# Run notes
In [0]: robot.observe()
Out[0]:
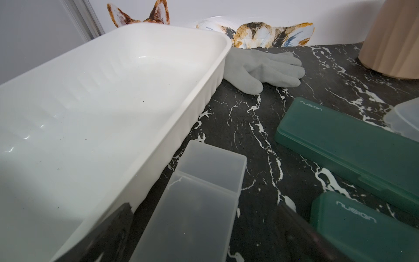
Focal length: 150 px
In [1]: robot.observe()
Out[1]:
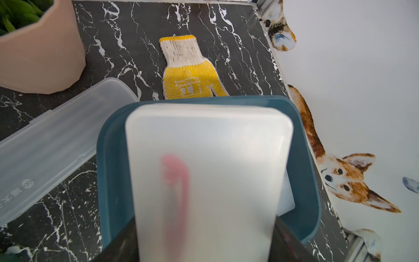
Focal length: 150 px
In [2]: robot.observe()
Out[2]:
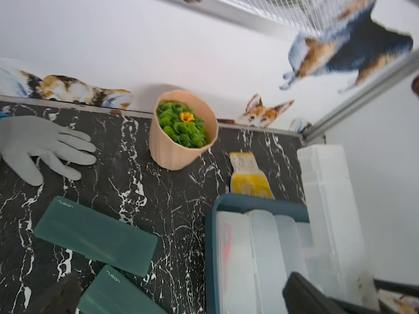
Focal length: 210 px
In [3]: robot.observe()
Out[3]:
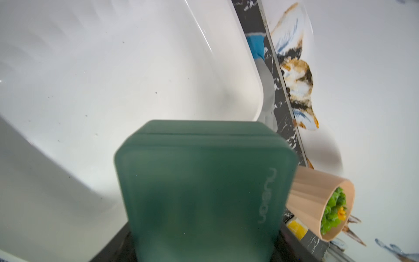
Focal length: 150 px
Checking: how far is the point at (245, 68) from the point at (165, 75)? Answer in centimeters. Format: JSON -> {"answer_cm": 12.9}
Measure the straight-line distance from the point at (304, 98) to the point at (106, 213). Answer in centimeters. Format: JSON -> {"answer_cm": 48.1}
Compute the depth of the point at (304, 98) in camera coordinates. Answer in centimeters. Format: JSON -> {"answer_cm": 37.3}
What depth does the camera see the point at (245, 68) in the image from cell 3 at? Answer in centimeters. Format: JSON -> {"answer_cm": 23.4}
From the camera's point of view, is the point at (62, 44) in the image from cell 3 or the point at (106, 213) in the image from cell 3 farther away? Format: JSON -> {"answer": "point at (106, 213) in the image from cell 3"}
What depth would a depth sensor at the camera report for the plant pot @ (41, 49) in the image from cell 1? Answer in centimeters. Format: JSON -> {"answer_cm": 13.9}
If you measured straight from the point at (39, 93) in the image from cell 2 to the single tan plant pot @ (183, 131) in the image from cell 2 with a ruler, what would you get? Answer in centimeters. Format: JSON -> {"answer_cm": 33.9}
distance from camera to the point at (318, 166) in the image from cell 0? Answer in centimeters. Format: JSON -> {"answer_cm": 17.2}
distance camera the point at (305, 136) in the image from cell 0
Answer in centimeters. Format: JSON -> {"answer_cm": 17.0}
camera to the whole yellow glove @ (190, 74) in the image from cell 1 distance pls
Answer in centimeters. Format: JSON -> {"answer_cm": 29.3}
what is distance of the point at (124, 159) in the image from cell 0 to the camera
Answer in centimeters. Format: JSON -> {"answer_cm": 19.3}
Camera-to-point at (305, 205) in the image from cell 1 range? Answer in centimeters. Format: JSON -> {"answer_cm": 29.4}
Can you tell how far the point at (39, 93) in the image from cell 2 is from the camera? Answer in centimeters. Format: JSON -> {"answer_cm": 42.9}
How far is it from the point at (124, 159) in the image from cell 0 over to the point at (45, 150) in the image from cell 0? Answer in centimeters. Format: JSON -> {"answer_cm": 12.2}
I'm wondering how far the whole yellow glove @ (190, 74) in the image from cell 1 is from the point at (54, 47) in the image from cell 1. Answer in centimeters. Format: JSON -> {"answer_cm": 19.2}
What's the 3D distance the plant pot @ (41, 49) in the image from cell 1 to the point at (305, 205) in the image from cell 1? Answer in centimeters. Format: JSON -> {"answer_cm": 44.6}
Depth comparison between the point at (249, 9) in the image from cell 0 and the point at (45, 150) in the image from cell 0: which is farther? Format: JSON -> {"answer": "point at (249, 9) in the image from cell 0"}
